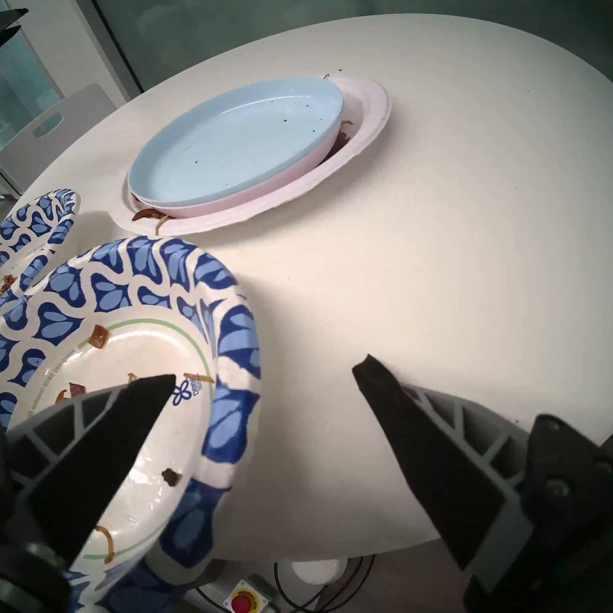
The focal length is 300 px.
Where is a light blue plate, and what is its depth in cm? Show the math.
Pixel: (249, 133)
Edges: (129, 188), (341, 92)
Apparent span = √((341 − 129)² + (188 − 92)²) = 233 px
Real span ≈ 18.3 cm
Depth = focal length × real span ÷ apparent span = 300 × 18.3 ÷ 233 = 23.6 cm
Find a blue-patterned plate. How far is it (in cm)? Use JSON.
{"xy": [19, 247], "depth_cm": 28.6}
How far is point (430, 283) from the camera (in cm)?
13.6
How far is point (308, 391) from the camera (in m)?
0.125
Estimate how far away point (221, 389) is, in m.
0.090
